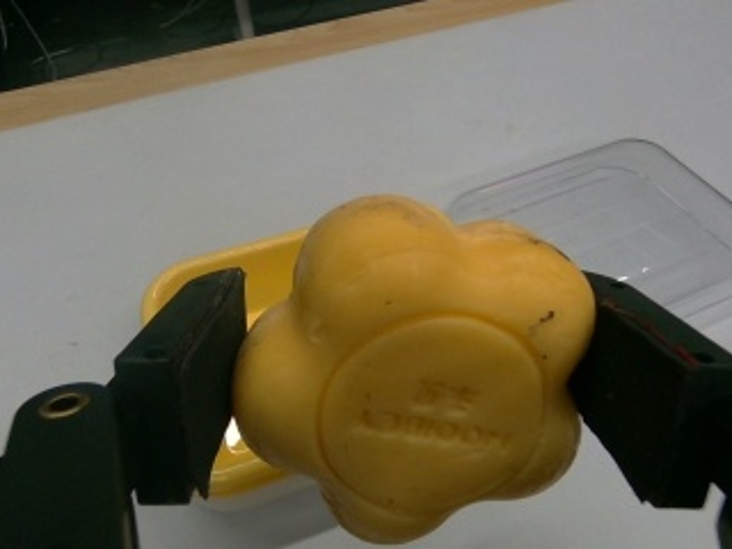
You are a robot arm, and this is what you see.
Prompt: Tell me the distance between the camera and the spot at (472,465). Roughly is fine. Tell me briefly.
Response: The camera is 8 cm from the spot at (472,465).

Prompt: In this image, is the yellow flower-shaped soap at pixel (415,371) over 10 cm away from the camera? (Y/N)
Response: N.

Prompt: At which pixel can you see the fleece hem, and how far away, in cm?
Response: I can't find the fleece hem in this picture.

